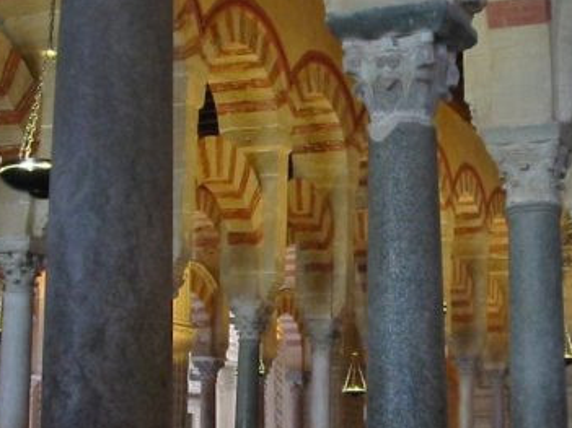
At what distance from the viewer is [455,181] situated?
15.3m

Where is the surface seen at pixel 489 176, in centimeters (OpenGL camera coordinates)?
(251, 46, -1647)

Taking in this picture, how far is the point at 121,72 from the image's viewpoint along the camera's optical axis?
9.51 ft

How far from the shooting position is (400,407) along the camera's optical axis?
417cm

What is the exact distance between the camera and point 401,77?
449 centimetres

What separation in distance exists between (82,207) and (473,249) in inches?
531

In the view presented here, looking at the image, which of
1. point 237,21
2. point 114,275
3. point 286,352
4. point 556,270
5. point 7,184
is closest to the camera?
point 114,275

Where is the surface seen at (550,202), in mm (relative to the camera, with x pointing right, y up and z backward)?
(1156, 50, -5831)

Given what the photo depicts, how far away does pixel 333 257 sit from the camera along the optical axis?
12.7 m

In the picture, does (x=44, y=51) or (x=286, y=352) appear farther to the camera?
(x=286, y=352)

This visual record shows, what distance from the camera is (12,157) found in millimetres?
9590

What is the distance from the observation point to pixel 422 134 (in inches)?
176

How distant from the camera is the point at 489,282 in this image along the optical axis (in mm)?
17578

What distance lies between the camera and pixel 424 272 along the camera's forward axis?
169 inches

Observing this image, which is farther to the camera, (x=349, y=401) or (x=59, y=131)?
(x=349, y=401)

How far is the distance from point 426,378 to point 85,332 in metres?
1.70

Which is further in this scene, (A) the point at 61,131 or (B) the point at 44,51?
(B) the point at 44,51

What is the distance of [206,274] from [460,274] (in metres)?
3.09

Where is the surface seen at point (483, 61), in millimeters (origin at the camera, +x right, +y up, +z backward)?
(910, 708, -6165)

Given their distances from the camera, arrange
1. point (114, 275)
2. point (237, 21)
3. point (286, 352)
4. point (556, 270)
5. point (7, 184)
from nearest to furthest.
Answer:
point (114, 275)
point (556, 270)
point (7, 184)
point (237, 21)
point (286, 352)

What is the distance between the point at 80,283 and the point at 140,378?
0.75 feet

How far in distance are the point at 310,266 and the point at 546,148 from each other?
7110 mm

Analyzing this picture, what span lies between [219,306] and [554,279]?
10.7 m
